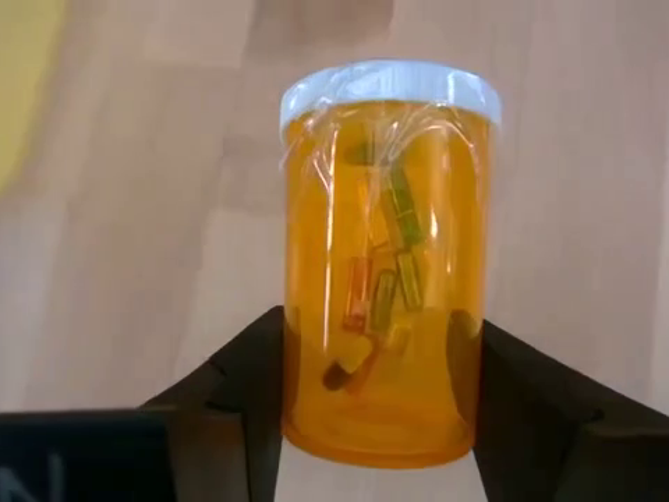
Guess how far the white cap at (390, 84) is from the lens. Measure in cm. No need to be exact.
The depth is 8 cm.

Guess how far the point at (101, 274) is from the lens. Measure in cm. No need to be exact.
The depth is 14 cm.

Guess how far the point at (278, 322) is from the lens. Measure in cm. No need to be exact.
The depth is 9 cm.

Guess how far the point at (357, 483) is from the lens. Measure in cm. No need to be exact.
The depth is 13 cm.

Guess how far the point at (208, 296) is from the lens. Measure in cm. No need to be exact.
The depth is 14 cm.

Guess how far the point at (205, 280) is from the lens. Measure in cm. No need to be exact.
The depth is 14 cm.

